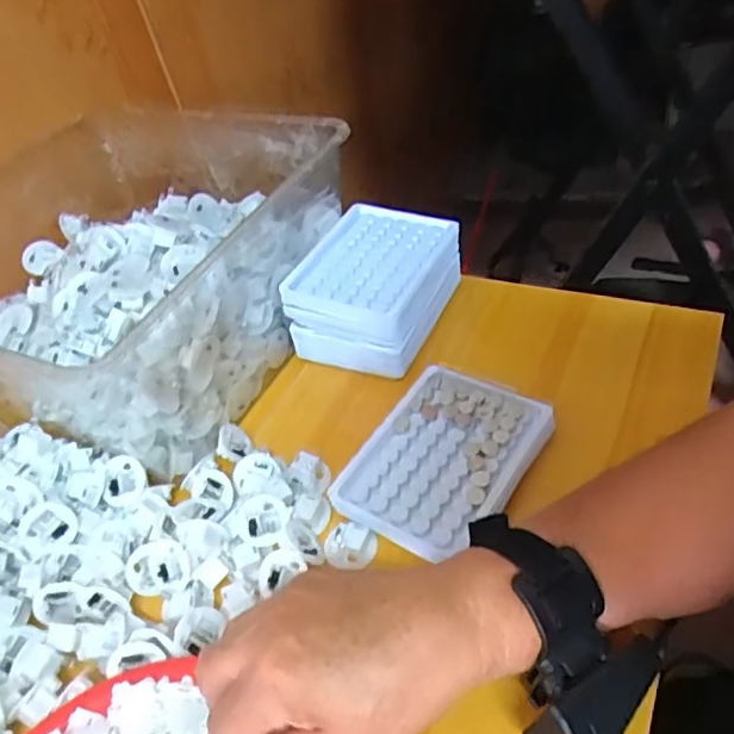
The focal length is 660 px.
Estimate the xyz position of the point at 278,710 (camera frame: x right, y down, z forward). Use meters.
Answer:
(-0.036, 0.138, 0.266)

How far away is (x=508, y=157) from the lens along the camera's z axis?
1350 mm

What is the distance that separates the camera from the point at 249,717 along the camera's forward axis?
27.0cm

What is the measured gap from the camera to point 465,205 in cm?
158.0

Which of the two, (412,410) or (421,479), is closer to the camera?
(421,479)

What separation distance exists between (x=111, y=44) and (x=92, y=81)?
1.58 inches

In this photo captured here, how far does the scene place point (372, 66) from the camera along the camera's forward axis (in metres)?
1.102

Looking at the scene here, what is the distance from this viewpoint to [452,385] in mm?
464

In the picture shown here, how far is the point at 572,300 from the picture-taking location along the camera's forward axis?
1.792ft

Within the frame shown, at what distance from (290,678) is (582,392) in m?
0.348

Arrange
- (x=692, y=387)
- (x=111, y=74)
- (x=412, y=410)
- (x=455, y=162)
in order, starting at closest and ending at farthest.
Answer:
(x=412, y=410), (x=692, y=387), (x=111, y=74), (x=455, y=162)

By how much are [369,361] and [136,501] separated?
193mm

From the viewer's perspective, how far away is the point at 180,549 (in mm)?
410

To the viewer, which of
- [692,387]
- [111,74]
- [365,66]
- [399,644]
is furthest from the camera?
[365,66]

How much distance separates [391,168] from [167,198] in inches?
36.22

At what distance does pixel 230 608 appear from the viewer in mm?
393

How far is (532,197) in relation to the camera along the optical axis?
1.470 meters

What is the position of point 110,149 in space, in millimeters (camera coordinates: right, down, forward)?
(-247, -210, 639)

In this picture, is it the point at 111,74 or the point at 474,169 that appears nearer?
the point at 111,74

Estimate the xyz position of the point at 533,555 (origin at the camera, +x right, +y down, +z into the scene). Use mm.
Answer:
(76, 86, 301)

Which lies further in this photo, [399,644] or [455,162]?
[455,162]

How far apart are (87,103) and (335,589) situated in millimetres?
564

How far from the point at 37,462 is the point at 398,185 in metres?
1.225
